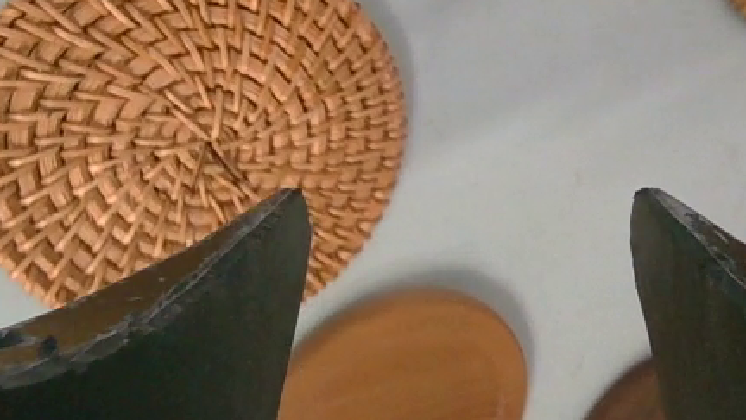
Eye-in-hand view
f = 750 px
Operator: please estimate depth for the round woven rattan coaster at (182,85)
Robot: It's 16.4 cm away.
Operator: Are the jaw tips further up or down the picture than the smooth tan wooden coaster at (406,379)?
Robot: The jaw tips are further up in the picture.
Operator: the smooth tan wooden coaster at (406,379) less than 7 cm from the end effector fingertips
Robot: No
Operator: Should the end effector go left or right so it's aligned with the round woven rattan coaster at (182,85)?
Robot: Looks like left.
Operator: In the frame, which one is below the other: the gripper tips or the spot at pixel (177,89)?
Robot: The gripper tips appear below the spot at pixel (177,89) in the frame.
